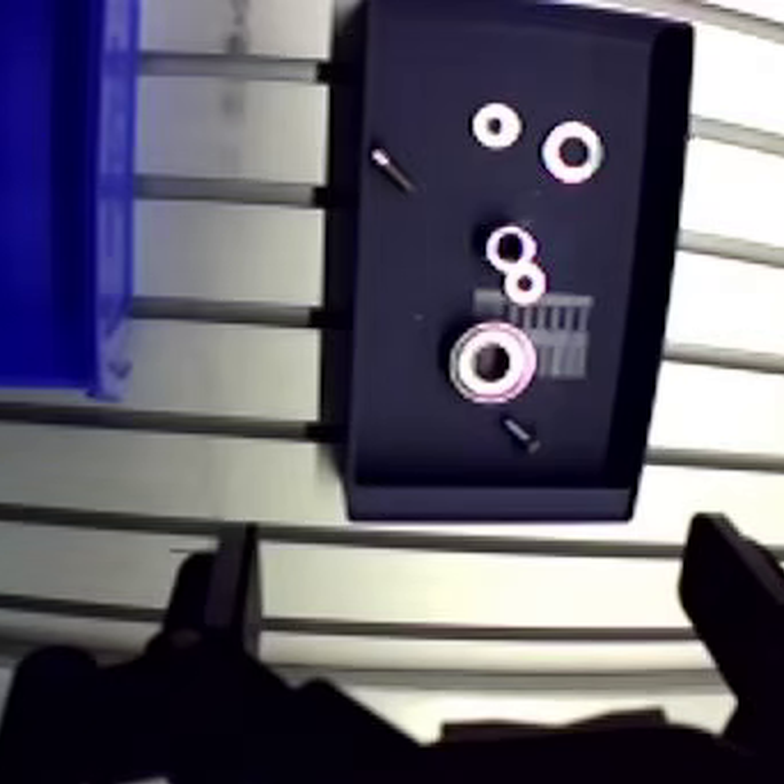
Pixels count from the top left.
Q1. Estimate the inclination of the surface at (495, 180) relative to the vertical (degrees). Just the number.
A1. 89

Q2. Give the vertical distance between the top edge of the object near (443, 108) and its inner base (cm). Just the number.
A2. 2.4

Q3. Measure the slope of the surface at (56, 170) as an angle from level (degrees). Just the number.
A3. 1

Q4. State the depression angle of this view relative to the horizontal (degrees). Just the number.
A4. 69

